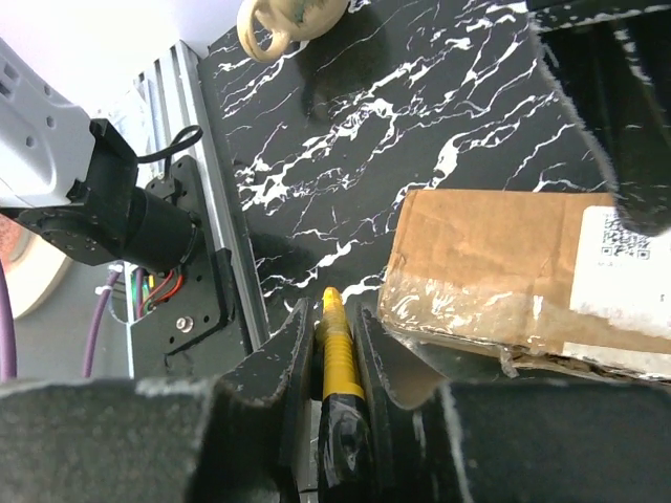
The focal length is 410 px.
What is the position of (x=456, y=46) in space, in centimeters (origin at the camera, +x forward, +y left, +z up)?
(32.2, -9.2, 16.6)

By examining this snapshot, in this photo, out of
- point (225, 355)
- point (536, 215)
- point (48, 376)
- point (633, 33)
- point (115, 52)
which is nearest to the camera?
point (633, 33)

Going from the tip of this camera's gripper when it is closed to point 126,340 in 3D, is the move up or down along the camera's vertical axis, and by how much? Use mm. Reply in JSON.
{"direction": "down", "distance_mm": 61}

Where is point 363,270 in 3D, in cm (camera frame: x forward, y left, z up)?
(29.6, -1.7, -1.1)

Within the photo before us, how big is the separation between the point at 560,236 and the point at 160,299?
1.069 feet

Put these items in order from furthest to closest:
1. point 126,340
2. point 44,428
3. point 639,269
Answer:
point 126,340 → point 639,269 → point 44,428

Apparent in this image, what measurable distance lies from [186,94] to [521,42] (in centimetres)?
37.0

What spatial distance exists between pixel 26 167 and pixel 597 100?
271 mm

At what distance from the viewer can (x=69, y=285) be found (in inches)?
18.29

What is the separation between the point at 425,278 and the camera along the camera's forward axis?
195 millimetres

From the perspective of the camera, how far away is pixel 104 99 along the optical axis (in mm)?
574

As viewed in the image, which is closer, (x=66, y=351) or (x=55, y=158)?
(x=55, y=158)

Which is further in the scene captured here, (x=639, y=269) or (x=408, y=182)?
(x=408, y=182)

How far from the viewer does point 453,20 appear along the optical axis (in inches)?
13.09

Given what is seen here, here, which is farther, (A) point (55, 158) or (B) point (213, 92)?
(B) point (213, 92)

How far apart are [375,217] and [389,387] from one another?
23.9cm

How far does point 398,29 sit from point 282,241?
8.34 inches

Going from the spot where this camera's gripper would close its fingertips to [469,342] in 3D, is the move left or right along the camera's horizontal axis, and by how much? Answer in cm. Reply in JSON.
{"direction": "right", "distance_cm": 5.8}

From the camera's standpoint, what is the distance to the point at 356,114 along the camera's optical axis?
1.141 feet

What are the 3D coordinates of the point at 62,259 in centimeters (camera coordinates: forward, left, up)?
(46.8, 31.9, -0.4)

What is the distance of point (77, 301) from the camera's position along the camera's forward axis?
0.448 metres

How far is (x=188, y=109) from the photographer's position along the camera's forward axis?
1.556ft

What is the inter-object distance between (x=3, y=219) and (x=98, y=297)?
7.03 inches

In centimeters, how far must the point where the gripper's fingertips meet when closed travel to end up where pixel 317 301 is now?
15.7

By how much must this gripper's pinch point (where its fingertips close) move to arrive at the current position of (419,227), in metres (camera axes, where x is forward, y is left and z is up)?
(0.055, -0.042, 0.033)

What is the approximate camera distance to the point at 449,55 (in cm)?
32.3

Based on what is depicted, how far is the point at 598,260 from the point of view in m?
0.163
